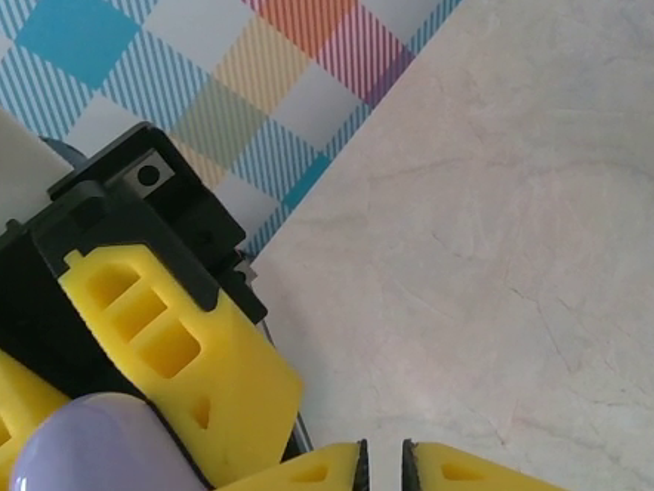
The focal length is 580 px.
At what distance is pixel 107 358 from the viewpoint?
6.50 inches

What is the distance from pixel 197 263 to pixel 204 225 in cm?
4.7

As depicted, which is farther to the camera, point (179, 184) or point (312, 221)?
point (312, 221)

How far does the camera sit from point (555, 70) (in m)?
0.503

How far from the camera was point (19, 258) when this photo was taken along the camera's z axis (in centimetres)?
14.5

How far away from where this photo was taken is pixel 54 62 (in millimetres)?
629

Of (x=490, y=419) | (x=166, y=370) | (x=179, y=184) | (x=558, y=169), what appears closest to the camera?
(x=166, y=370)

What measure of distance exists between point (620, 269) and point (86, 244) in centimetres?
34.8

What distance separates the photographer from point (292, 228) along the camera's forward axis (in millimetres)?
722

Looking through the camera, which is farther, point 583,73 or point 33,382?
point 583,73

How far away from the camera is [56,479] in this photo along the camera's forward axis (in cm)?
9.0

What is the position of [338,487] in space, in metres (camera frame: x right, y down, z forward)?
(0.001, 0.031, 0.073)

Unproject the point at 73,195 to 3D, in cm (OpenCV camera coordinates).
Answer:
(-6.2, -1.2, 14.8)

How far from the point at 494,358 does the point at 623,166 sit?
0.169 meters

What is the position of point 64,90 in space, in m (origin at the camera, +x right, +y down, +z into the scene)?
(-0.280, -0.165, 0.646)

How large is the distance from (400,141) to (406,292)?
192 millimetres

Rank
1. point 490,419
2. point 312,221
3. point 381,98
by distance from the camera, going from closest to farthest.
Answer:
point 490,419, point 312,221, point 381,98

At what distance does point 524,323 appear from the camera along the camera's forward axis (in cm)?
41.4

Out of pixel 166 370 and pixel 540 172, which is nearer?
pixel 166 370

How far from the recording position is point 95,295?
0.128 m

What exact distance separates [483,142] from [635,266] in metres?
0.206

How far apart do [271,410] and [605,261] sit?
1.105 ft

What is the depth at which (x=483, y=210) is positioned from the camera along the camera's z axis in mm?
494
